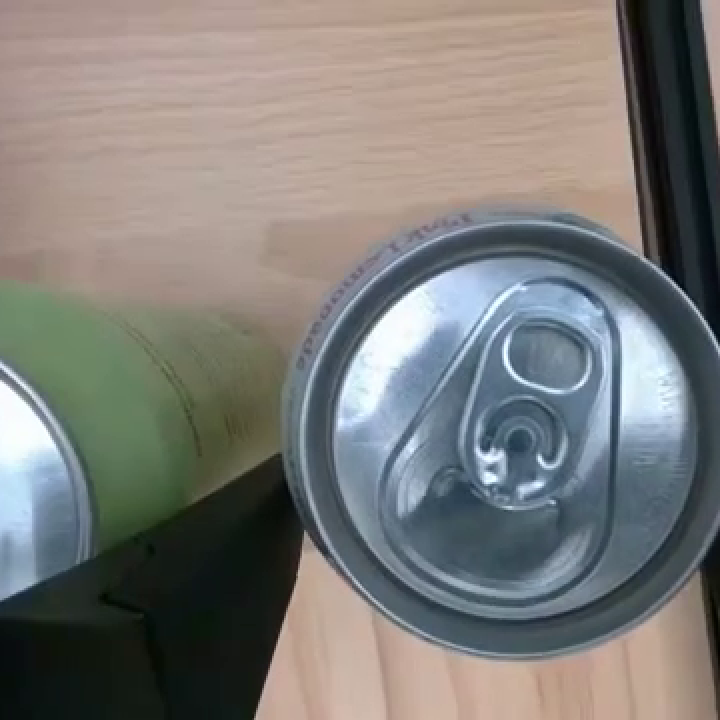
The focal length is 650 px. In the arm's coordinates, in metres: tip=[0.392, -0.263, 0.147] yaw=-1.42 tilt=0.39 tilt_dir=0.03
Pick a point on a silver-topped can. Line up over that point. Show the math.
Silver-topped can: at (509, 461)
Where the gripper would land: (506, 475)
Error right in the picture ≈ -0.003 m
Error up in the picture ≈ 0.005 m
Picture right, in the arm's axes = (cos(yaw), sin(yaw)) = (cos(-1.42), sin(-1.42)) = (0.150, -0.989)
Picture up, in the arm's axes = (-sin(yaw), cos(yaw)) = (0.989, 0.150)
Move = error right × picture right + error up × picture up = -0.003 × (0.150, -0.989) + 0.005 × (0.989, 0.150) = (0.004, 0.004) m
Target = tip + move = (0.392, -0.263) + (0.004, 0.004) = (0.396, -0.259) m
Length of the move = √(0.004² + 0.004²) = 0.006 m
Already lined up (within 0.02 m)? 0.006 < 0.02, so yes
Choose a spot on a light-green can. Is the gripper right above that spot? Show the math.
Light-green can: at (111, 391)
Where the gripper would land: (506, 475)
Error right in the picture ≈ -0.058 m
Error up in the picture ≈ 0.014 m
Picture right, in the arm's axes = (cos(yaw), sin(yaw)) = (cos(-1.42), sin(-1.42)) = (0.150, -0.989)
Picture up, in the arm's axes = (-sin(yaw), cos(yaw)) = (0.989, 0.150)
Move = error right × picture right + error up × picture up = -0.058 × (0.150, -0.989) + 0.014 × (0.989, 0.150) = (0.005, 0.059) m
Target = tip + move = (0.392, -0.263) + (0.005, 0.059) = (0.397, -0.204) m
Length of the move = √(0.005² + 0.059²) = 0.059 m
Lined up (within 0.02 m)? 0.059 ≥ 0.02, so no
